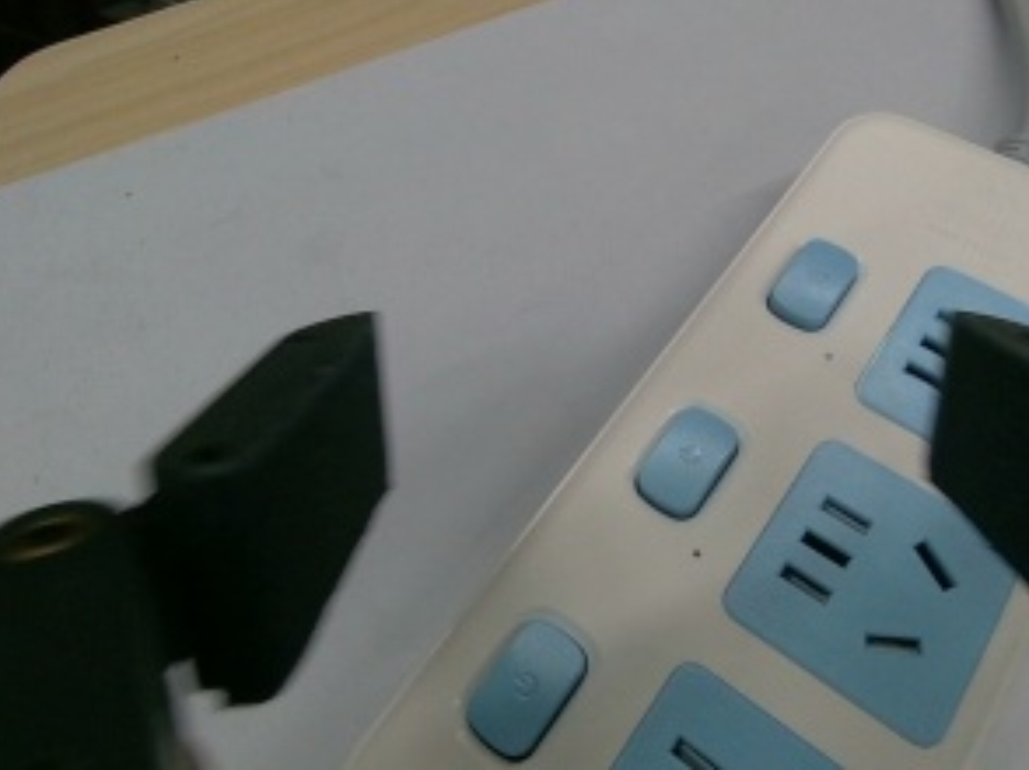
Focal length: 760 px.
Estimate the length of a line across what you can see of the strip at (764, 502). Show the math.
Real size ≈ 6.9 cm
Opposite edges: (628, 398), (1004, 684)
Size in the image = √((1004 - 628)² + (684 - 398)²) = 472 px
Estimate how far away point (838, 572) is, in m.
0.113
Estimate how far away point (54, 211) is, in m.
0.203
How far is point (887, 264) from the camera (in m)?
0.139
